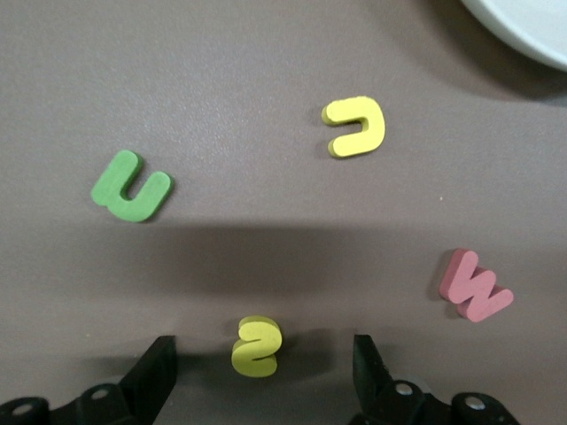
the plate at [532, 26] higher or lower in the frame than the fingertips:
higher
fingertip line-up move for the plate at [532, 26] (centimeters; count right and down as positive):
(12, -15)
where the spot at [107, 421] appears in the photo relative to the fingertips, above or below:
below
